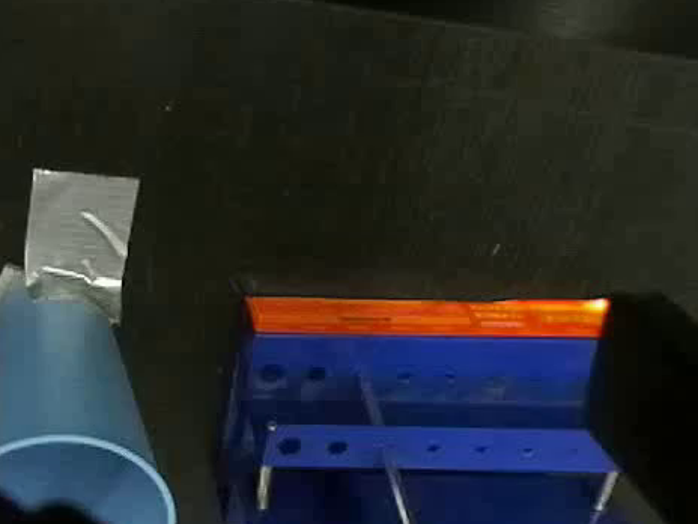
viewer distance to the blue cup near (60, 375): 446 millimetres
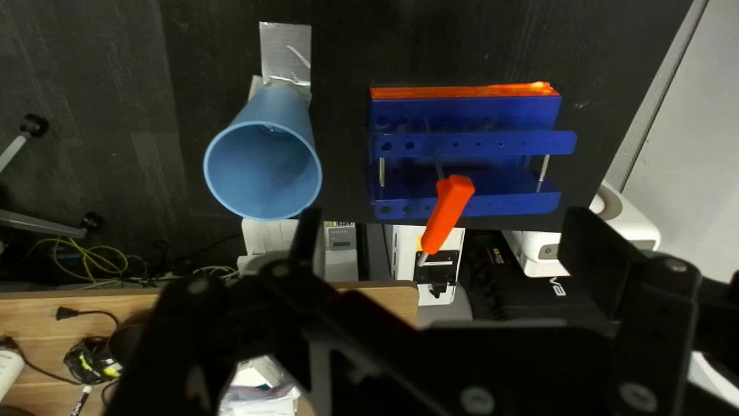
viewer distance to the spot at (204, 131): 485 millimetres
